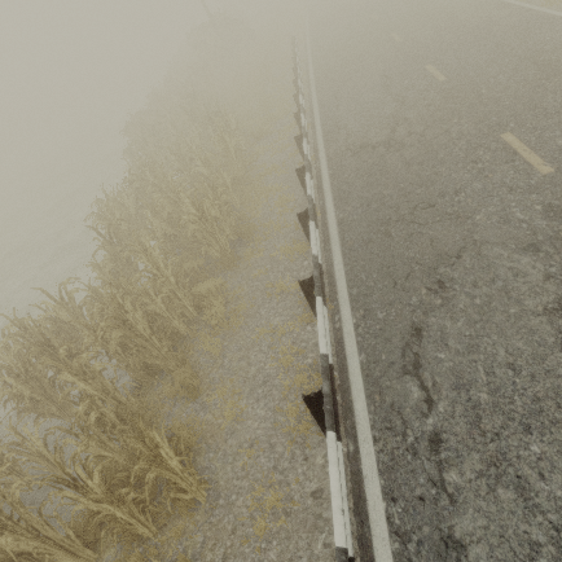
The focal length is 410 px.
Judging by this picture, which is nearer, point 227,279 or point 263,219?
point 227,279

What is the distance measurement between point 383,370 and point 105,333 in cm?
444

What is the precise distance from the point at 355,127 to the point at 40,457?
10745mm

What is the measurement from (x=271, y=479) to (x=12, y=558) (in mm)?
3183

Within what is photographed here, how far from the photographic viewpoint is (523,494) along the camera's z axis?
4212mm

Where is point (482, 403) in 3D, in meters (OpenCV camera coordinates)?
(2.16, 1.30, 4.93)

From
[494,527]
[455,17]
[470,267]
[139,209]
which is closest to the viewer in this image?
[494,527]

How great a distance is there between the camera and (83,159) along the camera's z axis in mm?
27904

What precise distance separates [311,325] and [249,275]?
229 cm

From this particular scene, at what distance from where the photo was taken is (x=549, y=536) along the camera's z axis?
155 inches

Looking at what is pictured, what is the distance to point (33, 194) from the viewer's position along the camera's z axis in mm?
26150

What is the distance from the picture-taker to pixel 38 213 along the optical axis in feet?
71.9

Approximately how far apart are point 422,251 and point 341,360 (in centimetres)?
231

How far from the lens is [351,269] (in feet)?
24.4

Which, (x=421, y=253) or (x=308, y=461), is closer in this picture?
(x=308, y=461)

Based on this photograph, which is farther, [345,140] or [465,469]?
[345,140]

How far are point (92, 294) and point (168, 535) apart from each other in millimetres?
5503

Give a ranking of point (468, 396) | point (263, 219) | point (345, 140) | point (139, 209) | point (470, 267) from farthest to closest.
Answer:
1. point (139, 209)
2. point (345, 140)
3. point (263, 219)
4. point (470, 267)
5. point (468, 396)

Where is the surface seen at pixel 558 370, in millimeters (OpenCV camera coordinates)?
(2917, 922, 4857)

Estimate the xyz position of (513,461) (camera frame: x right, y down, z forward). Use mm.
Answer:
(2201, 1706, 4423)

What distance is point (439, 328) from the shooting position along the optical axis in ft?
19.1

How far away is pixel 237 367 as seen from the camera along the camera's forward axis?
700cm

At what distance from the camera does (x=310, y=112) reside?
48.6ft
